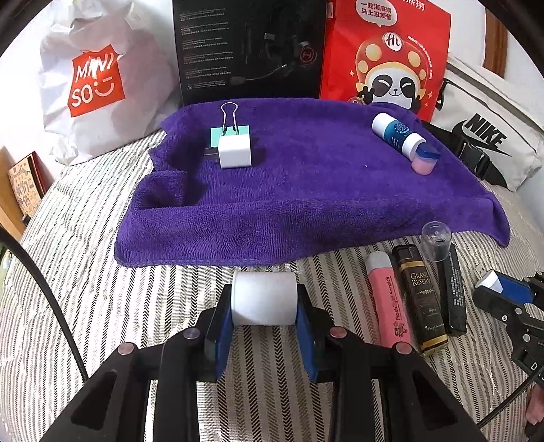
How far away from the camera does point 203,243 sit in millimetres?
126

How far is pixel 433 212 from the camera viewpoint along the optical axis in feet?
0.445

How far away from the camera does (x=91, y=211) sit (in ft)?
0.560

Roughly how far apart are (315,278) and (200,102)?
0.967ft

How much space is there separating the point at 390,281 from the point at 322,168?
12.5 cm

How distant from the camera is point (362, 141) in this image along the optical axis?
254 millimetres

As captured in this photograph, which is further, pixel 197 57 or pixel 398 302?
pixel 197 57

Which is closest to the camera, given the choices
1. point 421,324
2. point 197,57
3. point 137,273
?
point 421,324

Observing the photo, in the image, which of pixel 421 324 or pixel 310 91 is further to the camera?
pixel 310 91

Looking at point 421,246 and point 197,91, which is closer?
point 421,246

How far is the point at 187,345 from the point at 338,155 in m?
0.222

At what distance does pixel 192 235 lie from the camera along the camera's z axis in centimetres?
12.2

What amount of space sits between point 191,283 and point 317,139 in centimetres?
20.8

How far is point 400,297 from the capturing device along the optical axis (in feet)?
0.402

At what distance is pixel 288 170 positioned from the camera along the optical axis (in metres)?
0.200

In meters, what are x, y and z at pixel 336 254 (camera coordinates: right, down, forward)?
(0.044, 0.022, 0.144)

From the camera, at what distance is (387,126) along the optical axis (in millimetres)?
242

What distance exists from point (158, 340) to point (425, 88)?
1.586ft

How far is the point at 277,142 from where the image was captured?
237mm

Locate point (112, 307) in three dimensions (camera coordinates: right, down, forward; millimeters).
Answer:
(-107, 56, 112)

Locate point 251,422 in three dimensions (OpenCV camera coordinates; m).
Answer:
(-0.009, 0.098, 0.074)

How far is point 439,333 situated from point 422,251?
2.76 inches

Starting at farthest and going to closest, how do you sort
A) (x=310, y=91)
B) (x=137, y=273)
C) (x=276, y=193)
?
(x=310, y=91), (x=276, y=193), (x=137, y=273)
